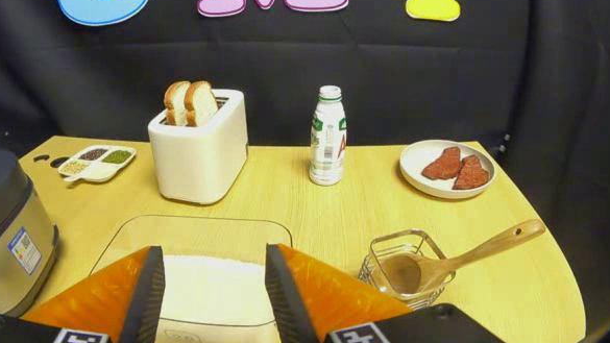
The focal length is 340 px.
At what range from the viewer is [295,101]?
2.686 feet

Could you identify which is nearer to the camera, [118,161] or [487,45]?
[118,161]

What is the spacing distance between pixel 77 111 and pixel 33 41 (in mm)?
261

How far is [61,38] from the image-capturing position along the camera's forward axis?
63.1 centimetres

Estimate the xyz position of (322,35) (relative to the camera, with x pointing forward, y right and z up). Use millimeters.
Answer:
(734, 55, 356)

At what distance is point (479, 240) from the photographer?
47.8 cm

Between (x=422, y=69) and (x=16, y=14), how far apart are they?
1118 mm

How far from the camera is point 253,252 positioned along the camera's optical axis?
0.43 meters

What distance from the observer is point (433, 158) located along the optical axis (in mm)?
699

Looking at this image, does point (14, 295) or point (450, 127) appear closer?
point (14, 295)

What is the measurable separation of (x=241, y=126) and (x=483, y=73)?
70.9 cm

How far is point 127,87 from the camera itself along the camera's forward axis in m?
0.74

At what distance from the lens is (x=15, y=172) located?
0.29 m

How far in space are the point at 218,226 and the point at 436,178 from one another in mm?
431

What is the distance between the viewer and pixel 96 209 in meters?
0.51

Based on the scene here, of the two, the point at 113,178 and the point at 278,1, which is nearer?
the point at 113,178

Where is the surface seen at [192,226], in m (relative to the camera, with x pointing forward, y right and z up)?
(0.408, -0.138, -0.084)
